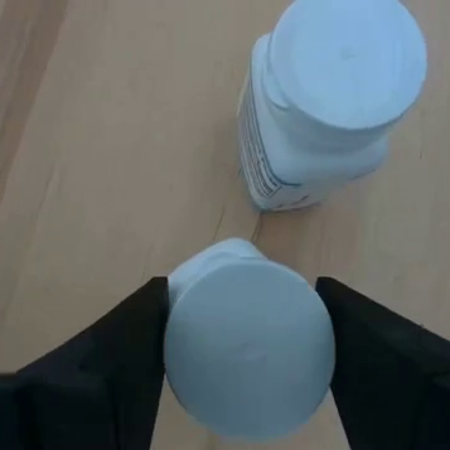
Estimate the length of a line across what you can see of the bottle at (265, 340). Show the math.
Actual span ≈ 3.7 cm
Edges: (165, 334), (335, 345)
Apparent span = √((335 - 165)² + (345 - 334)²) = 170 px
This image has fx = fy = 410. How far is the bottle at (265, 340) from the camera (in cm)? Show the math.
Depth = focal length · actual span / apparent span = 410 · 3.7 / 170 = 8.9 cm
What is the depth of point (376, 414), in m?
0.075
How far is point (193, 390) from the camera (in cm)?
8.6
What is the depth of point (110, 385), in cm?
5.8
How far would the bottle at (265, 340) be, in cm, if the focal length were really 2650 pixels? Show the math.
Depth = focal length · actual span / apparent span = 2650 · 3.7 / 170 = 57.7 cm
